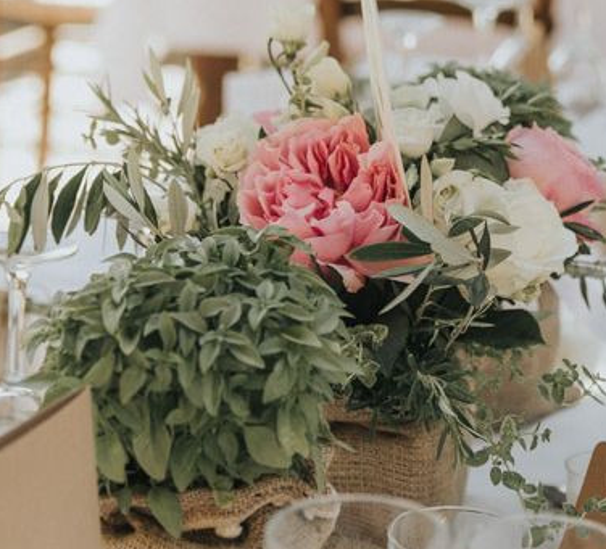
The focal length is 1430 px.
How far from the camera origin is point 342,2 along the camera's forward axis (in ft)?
8.95

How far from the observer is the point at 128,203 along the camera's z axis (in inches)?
33.9

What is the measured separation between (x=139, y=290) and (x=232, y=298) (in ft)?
0.16

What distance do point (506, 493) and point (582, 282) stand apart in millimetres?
164

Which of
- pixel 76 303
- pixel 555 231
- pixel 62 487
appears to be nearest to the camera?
pixel 62 487

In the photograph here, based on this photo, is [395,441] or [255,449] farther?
[395,441]

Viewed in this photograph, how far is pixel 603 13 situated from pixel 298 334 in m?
2.77

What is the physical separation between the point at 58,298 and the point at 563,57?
1641mm

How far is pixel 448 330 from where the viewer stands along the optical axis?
0.86 meters

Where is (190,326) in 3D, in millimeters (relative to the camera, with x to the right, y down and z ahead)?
(-52, 24, 663)

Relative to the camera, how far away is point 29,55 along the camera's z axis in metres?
5.98

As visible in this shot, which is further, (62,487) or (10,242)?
(10,242)

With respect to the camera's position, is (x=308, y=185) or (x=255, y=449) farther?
(x=308, y=185)

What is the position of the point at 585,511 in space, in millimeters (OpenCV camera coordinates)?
(162, 135, 805)

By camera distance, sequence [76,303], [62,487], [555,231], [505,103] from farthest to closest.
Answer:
[505,103]
[555,231]
[76,303]
[62,487]

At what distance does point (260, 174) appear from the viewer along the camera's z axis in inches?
33.7

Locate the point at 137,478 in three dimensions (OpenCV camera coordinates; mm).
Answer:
(-80, 99, 691)

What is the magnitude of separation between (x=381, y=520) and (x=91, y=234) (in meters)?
0.33

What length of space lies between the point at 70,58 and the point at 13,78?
357mm

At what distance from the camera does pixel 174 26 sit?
315 cm

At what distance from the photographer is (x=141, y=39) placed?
3.11 m

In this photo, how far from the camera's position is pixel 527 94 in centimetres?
115

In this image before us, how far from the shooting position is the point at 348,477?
2.88 feet
